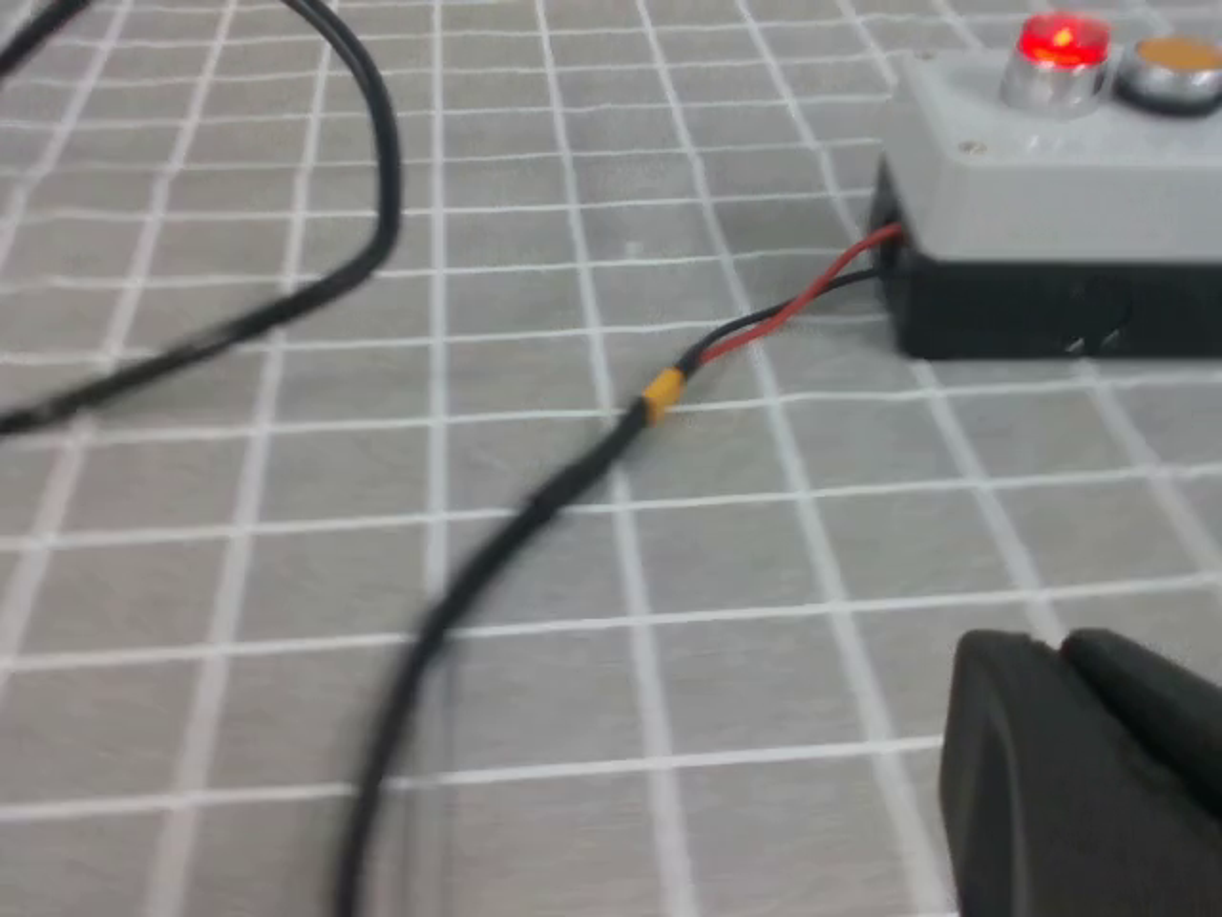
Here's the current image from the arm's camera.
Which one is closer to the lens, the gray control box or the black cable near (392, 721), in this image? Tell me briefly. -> The black cable.
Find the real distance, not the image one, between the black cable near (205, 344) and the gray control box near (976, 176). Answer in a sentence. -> I'd say 214 millimeters.
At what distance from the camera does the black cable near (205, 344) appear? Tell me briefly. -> Roughly 324 millimeters.
